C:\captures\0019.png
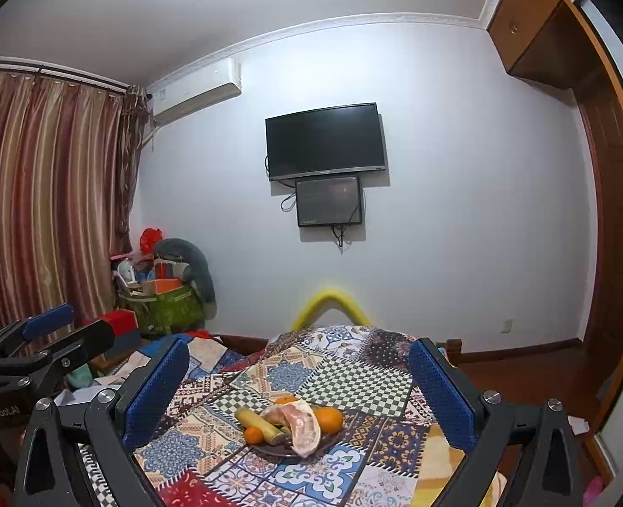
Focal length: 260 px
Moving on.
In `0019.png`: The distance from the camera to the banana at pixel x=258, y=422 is 42 centimetres.
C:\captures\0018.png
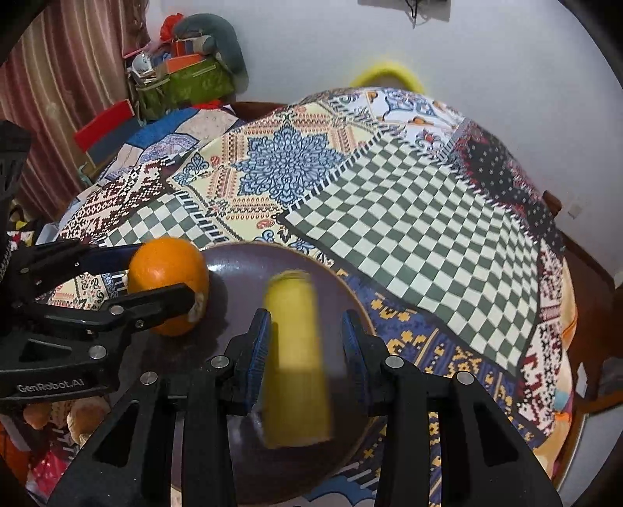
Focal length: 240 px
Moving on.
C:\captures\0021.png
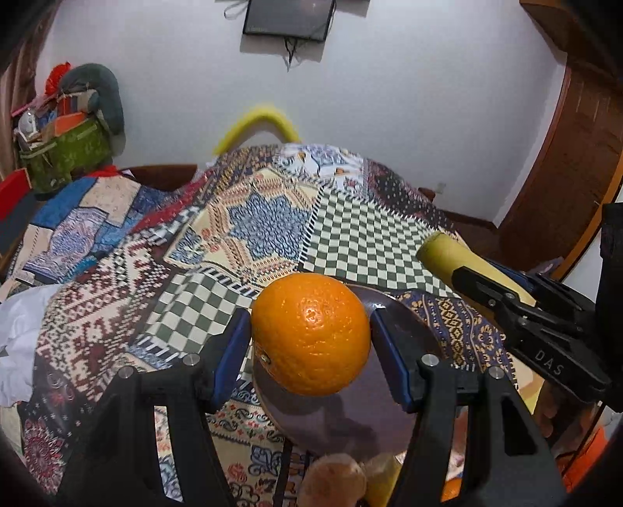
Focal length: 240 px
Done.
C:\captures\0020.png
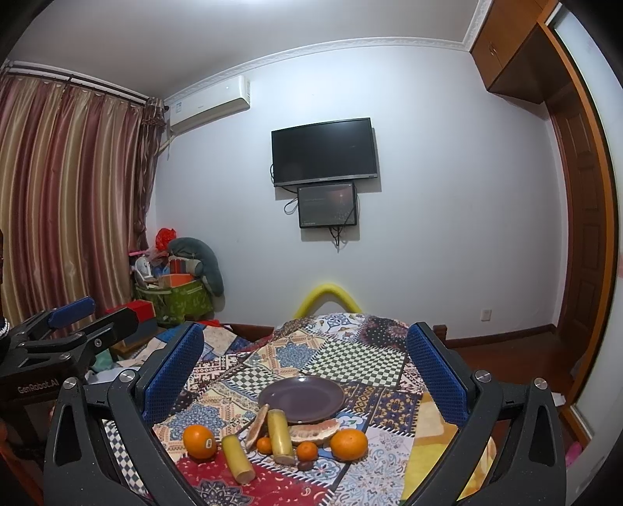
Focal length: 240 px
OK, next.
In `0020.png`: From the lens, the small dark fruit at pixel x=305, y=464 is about 28 centimetres away.
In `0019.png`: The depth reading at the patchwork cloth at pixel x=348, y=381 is 63 centimetres.
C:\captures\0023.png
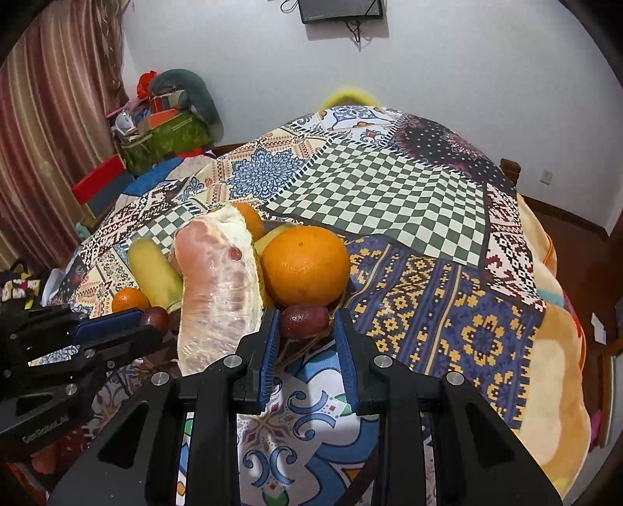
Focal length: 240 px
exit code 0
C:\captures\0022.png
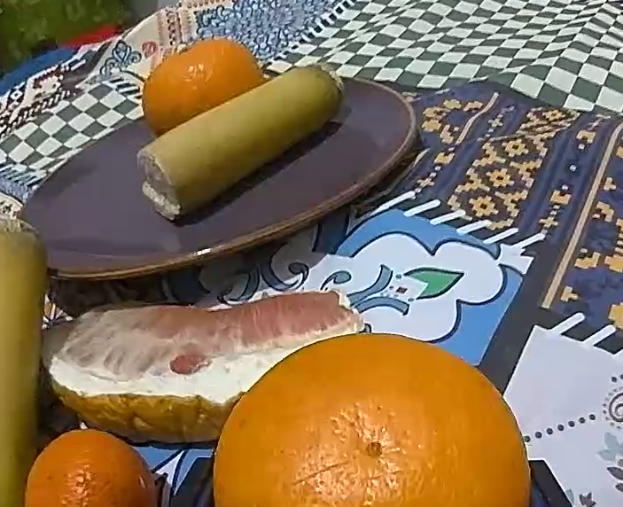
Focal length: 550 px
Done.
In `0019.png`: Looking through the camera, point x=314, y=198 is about 156 centimetres away.
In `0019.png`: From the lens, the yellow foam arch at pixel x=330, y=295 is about 166 centimetres away.
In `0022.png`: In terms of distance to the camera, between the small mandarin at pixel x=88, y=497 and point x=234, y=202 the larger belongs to point x=234, y=202.
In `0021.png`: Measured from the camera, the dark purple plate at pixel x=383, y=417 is 17 centimetres away.
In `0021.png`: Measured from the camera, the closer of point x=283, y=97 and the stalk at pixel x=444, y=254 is the stalk at pixel x=444, y=254.
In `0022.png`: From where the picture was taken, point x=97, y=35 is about 103 centimetres away.
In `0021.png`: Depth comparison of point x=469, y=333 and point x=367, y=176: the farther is point x=367, y=176.
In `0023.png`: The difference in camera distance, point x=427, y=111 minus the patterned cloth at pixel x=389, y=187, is 66 centimetres.
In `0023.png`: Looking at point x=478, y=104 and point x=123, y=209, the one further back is point x=478, y=104.
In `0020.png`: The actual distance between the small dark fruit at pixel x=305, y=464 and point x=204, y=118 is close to 237 centimetres.
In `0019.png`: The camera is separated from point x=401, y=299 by 158 centimetres.
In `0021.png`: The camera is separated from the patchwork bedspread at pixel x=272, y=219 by 36 centimetres.
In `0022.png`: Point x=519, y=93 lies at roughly 27 centimetres from the camera.
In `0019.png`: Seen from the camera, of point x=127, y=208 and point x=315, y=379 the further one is point x=127, y=208.
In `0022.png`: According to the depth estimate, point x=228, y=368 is 14 centimetres from the camera.
